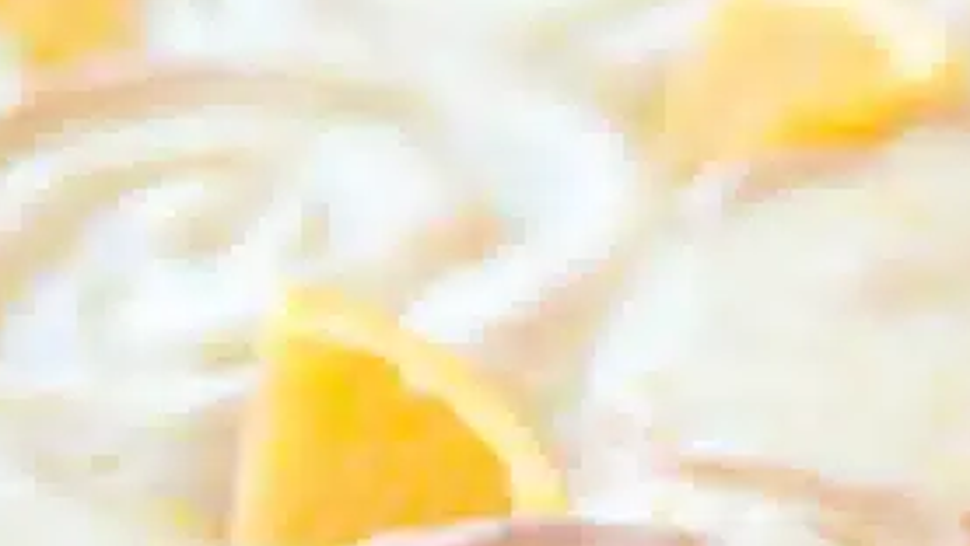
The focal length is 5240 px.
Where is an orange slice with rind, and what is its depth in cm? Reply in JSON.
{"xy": [372, 439], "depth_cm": 50.7}
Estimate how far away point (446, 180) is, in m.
0.57
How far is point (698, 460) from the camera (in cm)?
51.6
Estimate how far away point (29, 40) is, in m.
0.61
